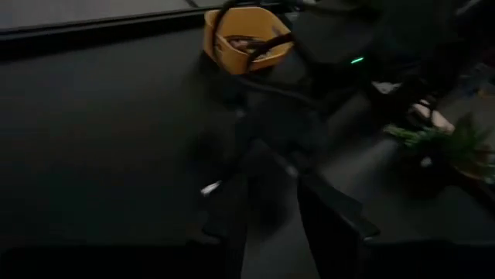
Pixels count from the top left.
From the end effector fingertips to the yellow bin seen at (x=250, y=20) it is 17.1 in.
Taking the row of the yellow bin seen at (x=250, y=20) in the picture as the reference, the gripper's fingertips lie below it.
